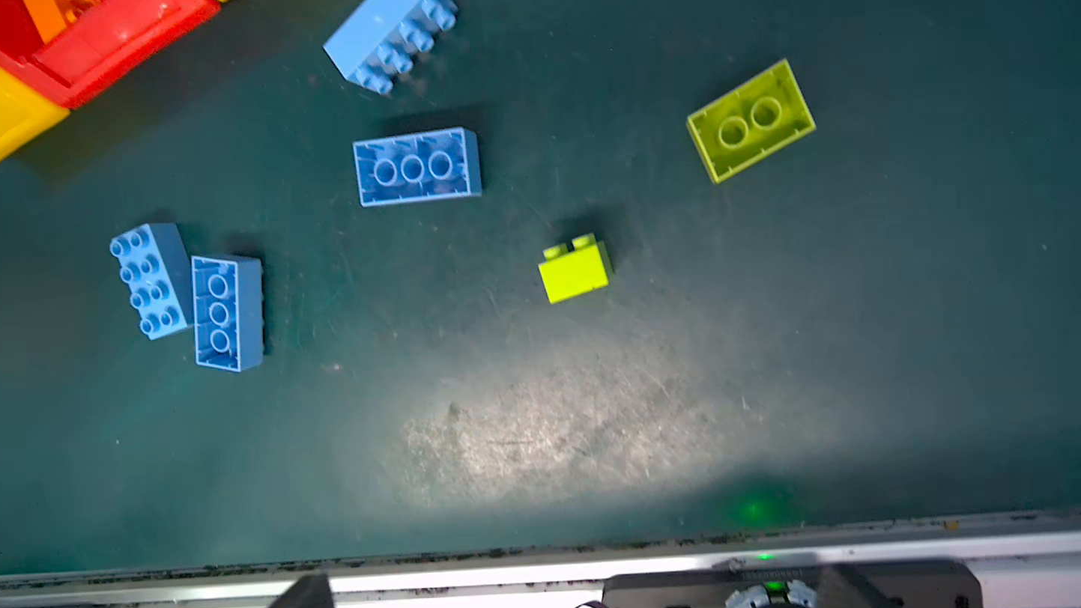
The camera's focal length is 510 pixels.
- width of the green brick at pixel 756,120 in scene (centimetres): 3.2
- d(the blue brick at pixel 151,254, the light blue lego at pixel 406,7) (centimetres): 21.7
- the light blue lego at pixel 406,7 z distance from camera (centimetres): 24.7
